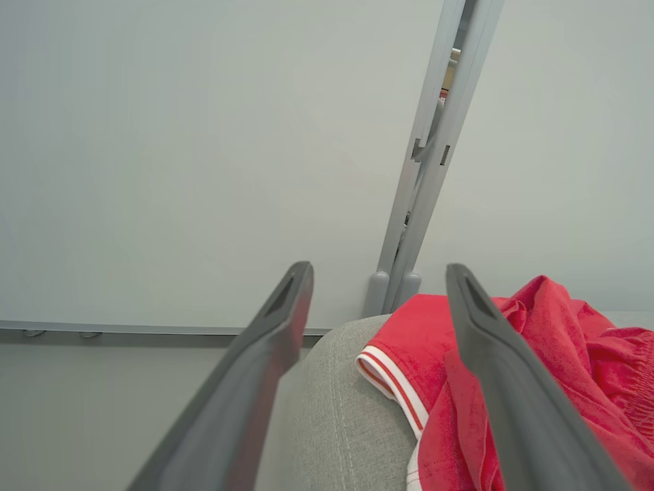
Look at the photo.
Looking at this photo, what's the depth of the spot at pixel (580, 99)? 513 mm
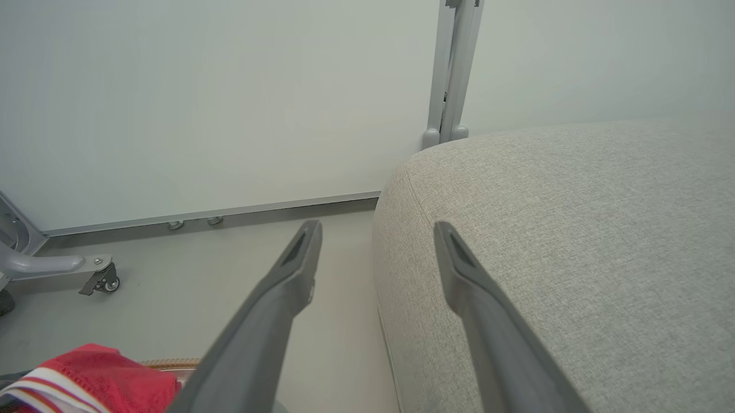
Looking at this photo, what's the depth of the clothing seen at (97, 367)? 227 mm
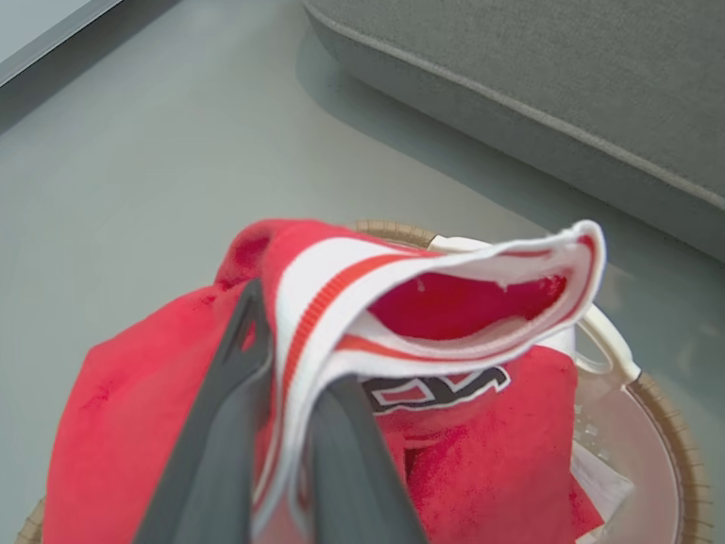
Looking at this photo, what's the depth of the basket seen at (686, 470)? 233 mm
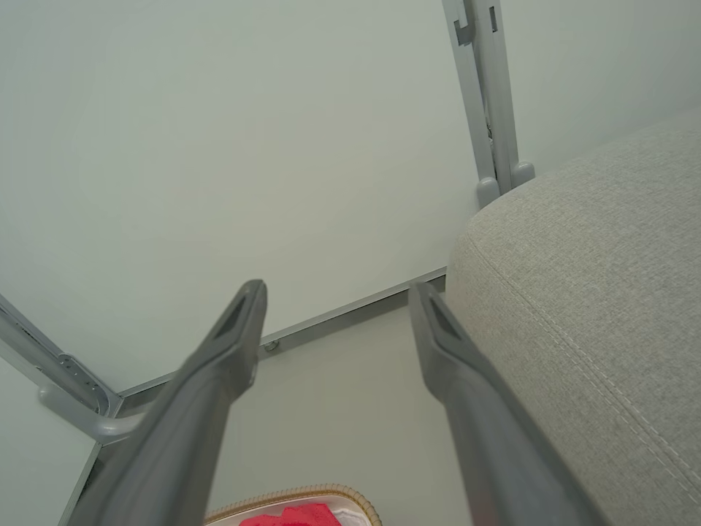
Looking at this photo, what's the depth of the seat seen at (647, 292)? 241 mm
